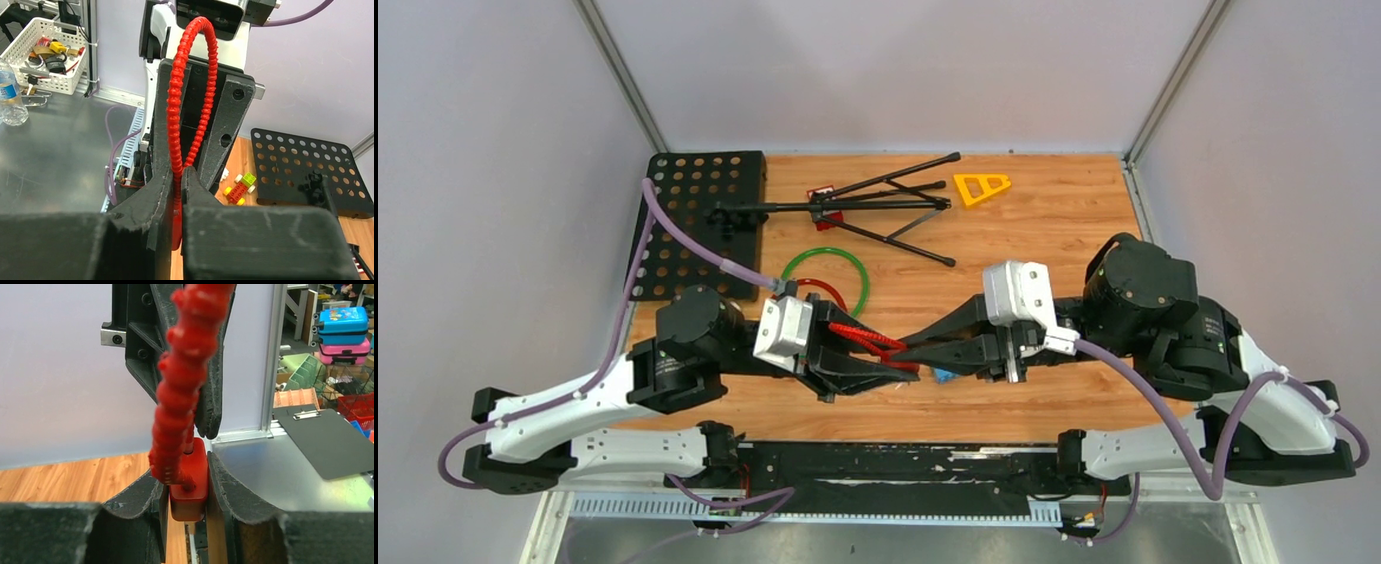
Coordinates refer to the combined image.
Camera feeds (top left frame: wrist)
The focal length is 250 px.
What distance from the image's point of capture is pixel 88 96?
0.841m

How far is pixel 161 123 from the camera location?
172 mm

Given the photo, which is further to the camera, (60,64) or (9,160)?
(60,64)

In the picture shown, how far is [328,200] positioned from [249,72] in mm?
440

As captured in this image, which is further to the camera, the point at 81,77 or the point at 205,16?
the point at 81,77

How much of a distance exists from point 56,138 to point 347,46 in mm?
854

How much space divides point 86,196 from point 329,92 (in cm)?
78.4

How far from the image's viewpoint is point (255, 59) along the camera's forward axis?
740 mm

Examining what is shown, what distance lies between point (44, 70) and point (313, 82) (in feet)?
2.714

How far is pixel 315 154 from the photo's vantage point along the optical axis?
2.828ft

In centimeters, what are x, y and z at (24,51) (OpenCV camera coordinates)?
(-55.4, -30.4, 84.9)

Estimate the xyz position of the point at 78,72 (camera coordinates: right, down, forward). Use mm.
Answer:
(-358, -222, 823)

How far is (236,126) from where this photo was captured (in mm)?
172

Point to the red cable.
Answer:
(176,116)

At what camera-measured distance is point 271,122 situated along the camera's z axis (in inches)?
35.92

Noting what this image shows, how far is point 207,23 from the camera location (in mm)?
127

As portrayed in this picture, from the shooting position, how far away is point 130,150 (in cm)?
74.7
